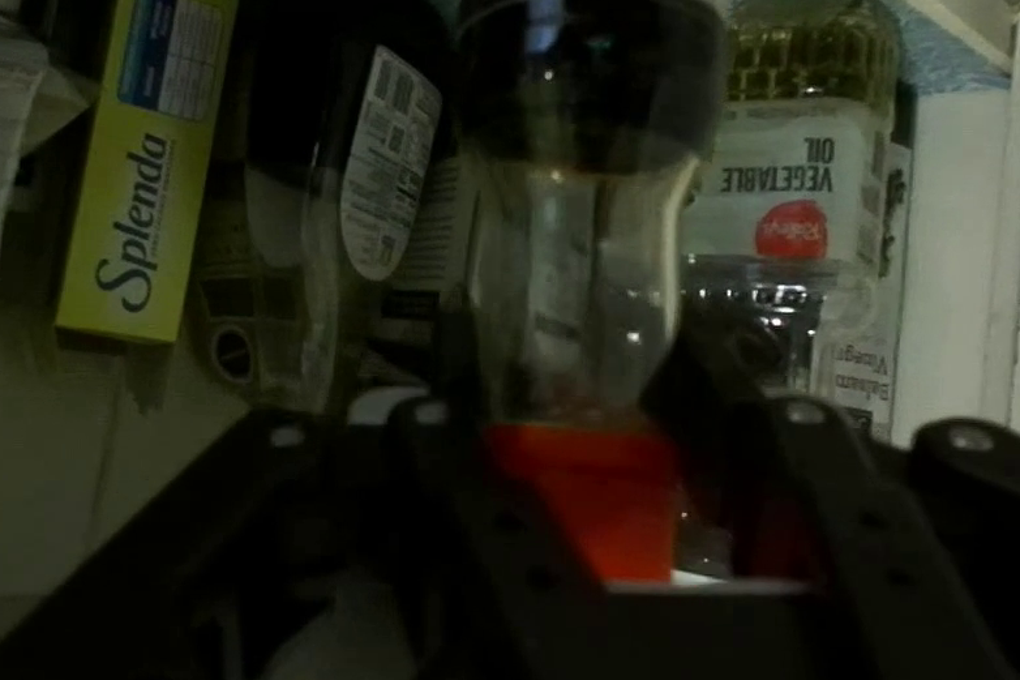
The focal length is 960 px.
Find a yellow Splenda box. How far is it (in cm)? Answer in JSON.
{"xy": [172, 17], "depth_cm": 37.4}
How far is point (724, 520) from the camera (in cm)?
14.1
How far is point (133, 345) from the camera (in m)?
0.435
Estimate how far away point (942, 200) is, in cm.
36.8
